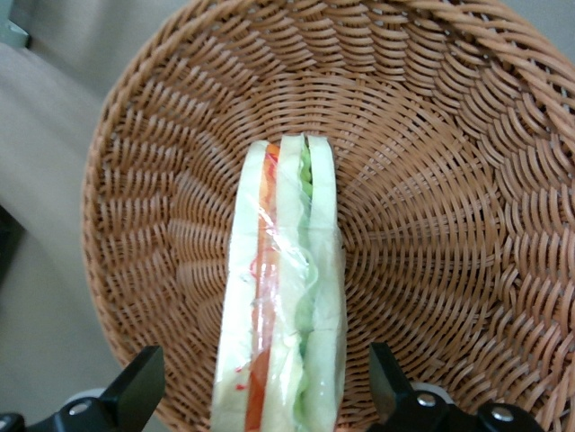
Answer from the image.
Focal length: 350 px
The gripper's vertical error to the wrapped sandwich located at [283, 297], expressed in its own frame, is 2.4 centimeters up.
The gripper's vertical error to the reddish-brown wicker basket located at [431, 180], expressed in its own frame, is 6.9 centimeters up.
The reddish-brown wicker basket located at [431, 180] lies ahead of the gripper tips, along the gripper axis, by 4.5 centimeters.
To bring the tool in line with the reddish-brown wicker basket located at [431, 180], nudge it right.
